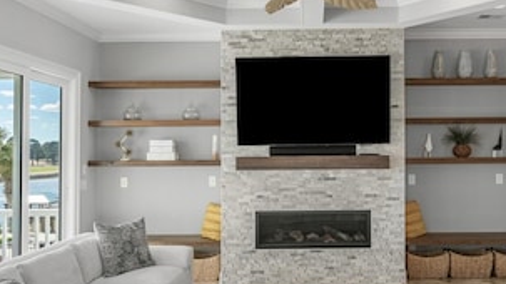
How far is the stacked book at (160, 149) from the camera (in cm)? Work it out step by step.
Endpoints: (146, 153), (177, 153)
Actual span ≈ 35.2 cm
Span in pixels = 177 − 146 = 31 px
Focal length ≈ 570 px
Depth = focal length × actual span ÷ span in pixels = 570 × 35.2 ÷ 31 = 647.2 cm
